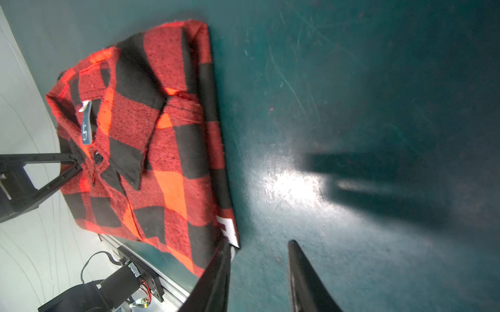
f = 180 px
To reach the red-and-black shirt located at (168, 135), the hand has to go left.
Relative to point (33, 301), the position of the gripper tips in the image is higher.
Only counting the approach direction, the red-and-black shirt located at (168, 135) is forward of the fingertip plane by 6.8 cm.
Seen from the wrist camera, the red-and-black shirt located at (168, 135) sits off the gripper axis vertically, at 3.6 cm up.
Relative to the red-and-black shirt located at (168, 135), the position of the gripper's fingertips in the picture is lower.
